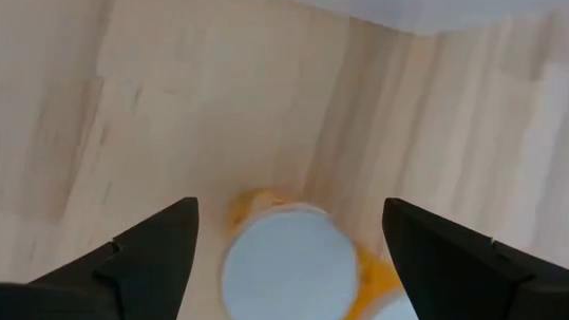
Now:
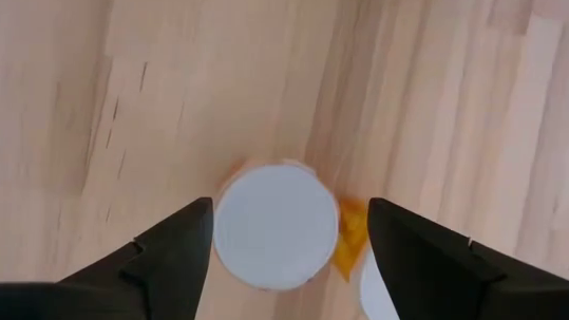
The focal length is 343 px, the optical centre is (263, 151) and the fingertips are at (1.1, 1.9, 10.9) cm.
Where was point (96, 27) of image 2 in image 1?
[89, 44]
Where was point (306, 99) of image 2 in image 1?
[308, 134]
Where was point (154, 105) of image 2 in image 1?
[146, 131]
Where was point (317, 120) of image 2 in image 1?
[318, 157]
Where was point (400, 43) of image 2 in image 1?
[410, 83]
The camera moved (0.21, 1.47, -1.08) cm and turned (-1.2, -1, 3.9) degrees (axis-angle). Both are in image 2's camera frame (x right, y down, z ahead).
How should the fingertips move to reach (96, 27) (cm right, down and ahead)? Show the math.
Same point in image 1: (89, 44)
Lens distortion: small
Without the rotation = (89, 44) rotated by (1.2, 1, -3.9) degrees = (88, 49)
Parallax in y = 49 - 27 = 22 px
Pixels from centre = 49 - 151 = -102 px
Depth = (focal length · move down - pixels from centre · move ahead) / parallax = (343 · 1.47 - (-102) · (-1.08)) / 22 = (504.21 - 110.16) / 22 = 394.05 / 22 = 17.9 cm
Right of the camera = (x - centre x) · depth / focal length = (96 - 263) · 17.9 / 343 = -8.7 cm
Down from the camera = (y - centre y) · depth / focal length = (27 - 151) · 17.9 / 343 = -6.5 cm
Offset = (right, down, depth) - fingertips = (-8.7, -6.5, 17.9) - (1.1, 1.9, 10.9) = (-9.8, -8.4, 7.0) cm
Between the fingers? no
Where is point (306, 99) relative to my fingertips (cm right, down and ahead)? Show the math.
Same point in image 1: (308, 134)
Lens distortion: small
Without the rotation = (308, 134) rotated by (1.2, 1, -3.9) degrees = (313, 124)
Parallax in y = 124 - 99 = 25 px
Pixels from centre = 124 - 151 = -27 px
Depth = (focal length · move down - pixels from centre · move ahead) / parallax = (343 · 1.47 - (-27) · (-1.08)) / 25 = (504.21 - 29.16) / 25 = 475.05 / 25 = 19.0 cm
Right of the camera = (x - centre x) · depth / focal length = (306 - 263) · 19.0 / 343 = 2.4 cm
Down from the camera = (y - centre y) · depth / focal length = (99 - 151) · 19.0 / 343 = -2.9 cm
Offset = (right, down, depth) - fingertips = (2.4, -2.9, 19.0) - (1.1, 1.9, 10.9) = (1.3, -4.8, 8.1) cm
Between the fingers? no
